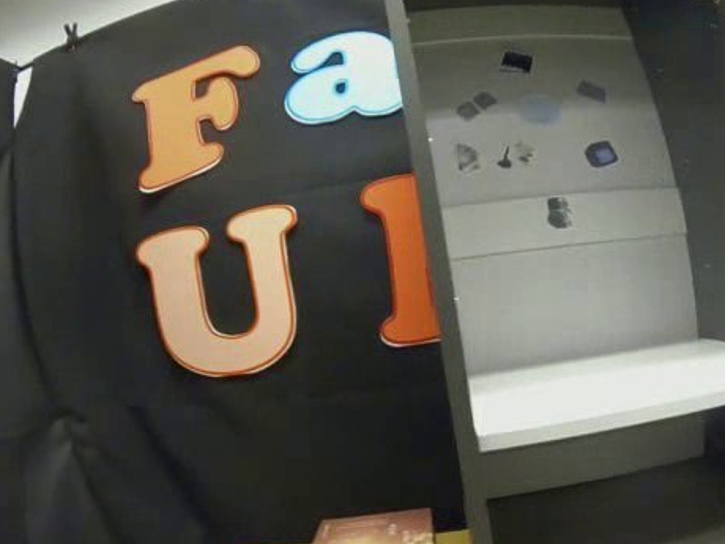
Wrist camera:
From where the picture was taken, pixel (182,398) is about 917 mm away.
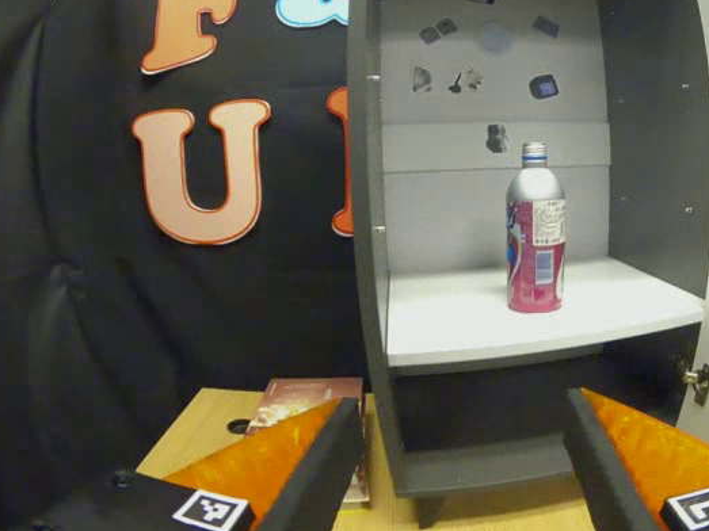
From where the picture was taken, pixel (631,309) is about 392 mm away.
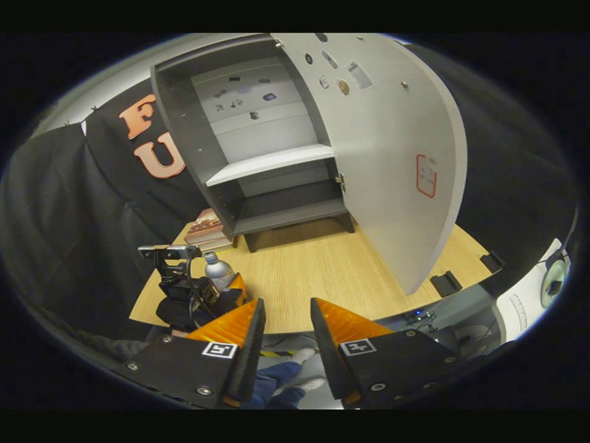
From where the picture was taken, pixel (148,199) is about 928 mm away.
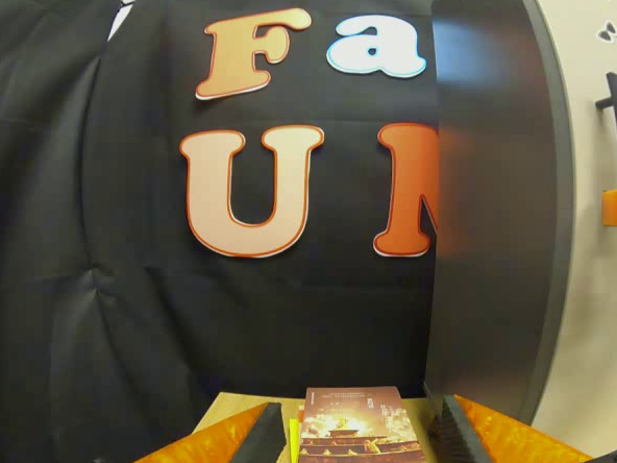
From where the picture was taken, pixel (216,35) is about 756 mm away.
